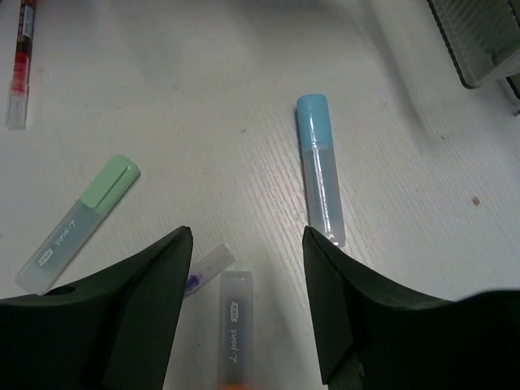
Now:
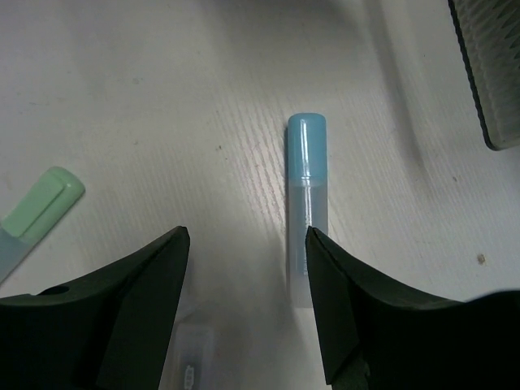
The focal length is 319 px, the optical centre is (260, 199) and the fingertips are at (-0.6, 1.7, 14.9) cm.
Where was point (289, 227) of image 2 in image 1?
[306, 187]
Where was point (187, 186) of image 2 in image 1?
[220, 162]
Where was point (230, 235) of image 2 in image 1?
[257, 198]
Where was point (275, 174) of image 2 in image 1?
[291, 146]
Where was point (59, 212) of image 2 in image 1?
[122, 189]
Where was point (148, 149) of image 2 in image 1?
[188, 137]
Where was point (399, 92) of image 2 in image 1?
[395, 70]
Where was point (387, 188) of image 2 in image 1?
[385, 150]
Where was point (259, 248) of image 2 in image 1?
[282, 206]
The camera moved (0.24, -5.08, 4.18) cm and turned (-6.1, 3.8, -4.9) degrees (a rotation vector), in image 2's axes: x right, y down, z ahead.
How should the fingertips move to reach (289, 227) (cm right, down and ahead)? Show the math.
In image 1: (306, 187)
Lens distortion: small
Without the rotation = (306, 187) rotated by (6.1, -3.8, 4.9) degrees = (287, 156)
Parallax in y = 156 - 227 = -71 px
Pixels from centre = 156 - 199 = -43 px
Depth = (focal length * move down - pixels from centre * move ahead) / parallax = (319 * (-5.08) - (-43) * 4.18) / (-71) = (-1620.52 - (-179.74)) / (-71) = -1440.78 / (-71) = 20.3 cm
Right of the camera = (x - centre x) * depth / focal length = (289 - 260) * 20.3 / 319 = 1.8 cm
Down from the camera = (y - centre y) * depth / focal length = (227 - 199) * 20.3 / 319 = 1.8 cm
From the fingertips = (right, down, depth) - fingertips = (1.8, 1.8, 20.3) - (-0.6, 1.7, 14.9) = (2.4, 0.1, 5.4) cm
Between the fingers? no
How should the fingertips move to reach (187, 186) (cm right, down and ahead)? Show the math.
In image 1: (220, 162)
Lens distortion: small
Without the rotation = (220, 162) rotated by (6.1, -3.8, 4.9) degrees = (202, 122)
Parallax in y = 122 - 186 = -64 px
Pixels from centre = 122 - 199 = -77 px
Depth = (focal length * move down - pixels from centre * move ahead) / parallax = (319 * (-5.08) - (-77) * 4.18) / (-64) = (-1620.52 - (-321.86)) / (-64) = -1298.66 / (-64) = 20.3 cm
Right of the camera = (x - centre x) * depth / focal length = (187 - 260) * 20.3 / 319 = -4.6 cm
Down from the camera = (y - centre y) * depth / focal length = (186 - 199) * 20.3 / 319 = -0.8 cm
From the fingertips = (right, down, depth) - fingertips = (-4.6, -0.8, 20.3) - (-0.6, 1.7, 14.9) = (-4.0, -2.5, 5.4) cm
Between the fingers? no
